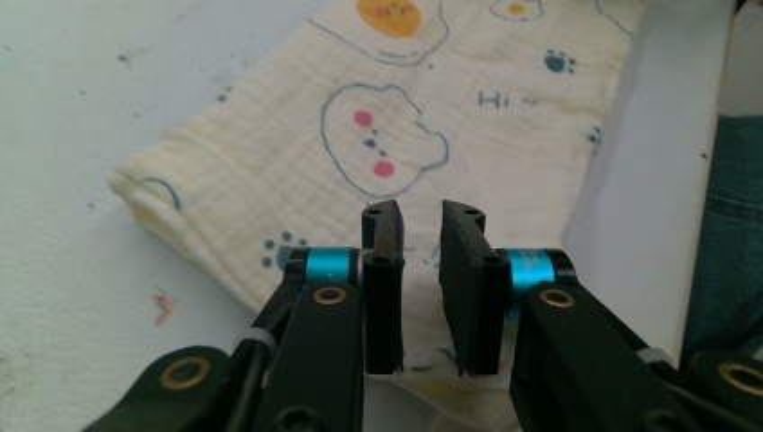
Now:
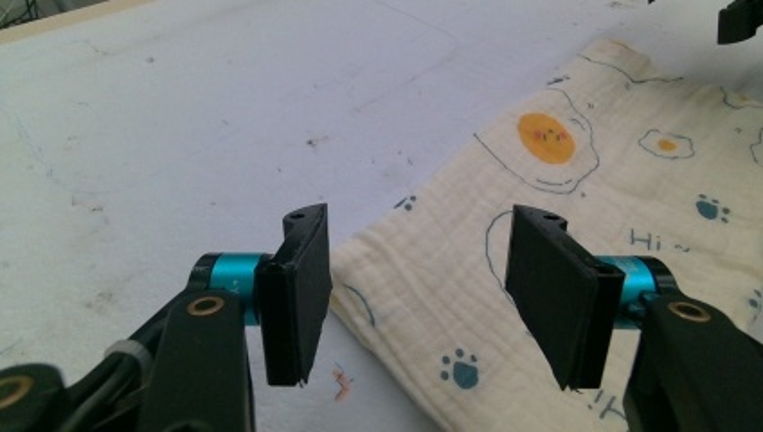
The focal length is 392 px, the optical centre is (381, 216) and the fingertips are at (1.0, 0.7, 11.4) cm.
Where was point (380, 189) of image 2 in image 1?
[210, 96]
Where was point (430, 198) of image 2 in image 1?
[251, 82]
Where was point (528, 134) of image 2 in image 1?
[369, 12]
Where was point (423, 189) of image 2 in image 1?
[246, 77]
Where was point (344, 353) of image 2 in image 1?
[164, 273]
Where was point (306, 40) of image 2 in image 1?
out of view
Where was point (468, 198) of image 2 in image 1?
[299, 76]
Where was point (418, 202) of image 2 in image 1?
[236, 89]
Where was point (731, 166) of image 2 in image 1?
[578, 20]
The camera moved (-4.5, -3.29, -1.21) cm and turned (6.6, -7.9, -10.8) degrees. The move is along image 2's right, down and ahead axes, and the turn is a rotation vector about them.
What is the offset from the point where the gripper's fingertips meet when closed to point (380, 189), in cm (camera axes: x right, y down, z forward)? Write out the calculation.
Match in image 1: (210, 96)
Lens distortion: small
Corrected for the turn = (210, 96) rotated by (-6.6, 7.9, 10.8) degrees = (294, 125)
Parallax in x = 294 − 380 = -86 px
Pixels from centre = 294 − 381 = -87 px
Depth = (focal length × move right − pixels from centre × move ahead) ÷ parallax = (392 × (-4.5) − (-87) × (-1.21)) ÷ (-86) = (-1764 − 105.27) ÷ (-86) = -1869.27 ÷ (-86) = 21.7 cm
Right of the camera = (x − centre x) × depth ÷ focal length = (380 − 381) × 21.7 ÷ 392 = -0.1 cm
Down from the camera = (y − centre y) × depth ÷ focal length = (189 − 216) × 21.7 ÷ 392 = -1.5 cm
From the fingertips = (right, down, depth) − fingertips = (-0.1, -1.5, 21.7) − (1.0, 0.7, 11.4) = (-1.1, -2.2, 10.3) cm
Is that point where the fingertips would close? no
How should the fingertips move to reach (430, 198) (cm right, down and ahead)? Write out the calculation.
Match in image 1: (251, 82)
Lens distortion: small
Corrected for the turn = (251, 82) rotated by (-6.6, 7.9, 10.8) degrees = (333, 118)
Parallax in x = 333 − 430 = -97 px
Pixels from centre = 333 − 381 = -48 px
Depth = (focal length × move right − pixels from centre × move ahead) ÷ parallax = (392 × (-4.5) − (-48) × (-1.21)) ÷ (-97) = (-1764 − 58.08) ÷ (-97) = -1822.08 ÷ (-97) = 18.8 cm
Right of the camera = (x − centre x) × depth ÷ focal length = (430 − 381) × 18.8 ÷ 392 = 2.4 cm
Down from the camera = (y − centre y) × depth ÷ focal length = (198 − 216) × 18.8 ÷ 392 = -0.9 cm
From the fingertips = (right, down, depth) − fingertips = (2.4, -0.9, 18.8) − (1.0, 0.7, 11.4) = (1.4, -1.6, 7.4) cm
Is that point where the fingertips would close? no
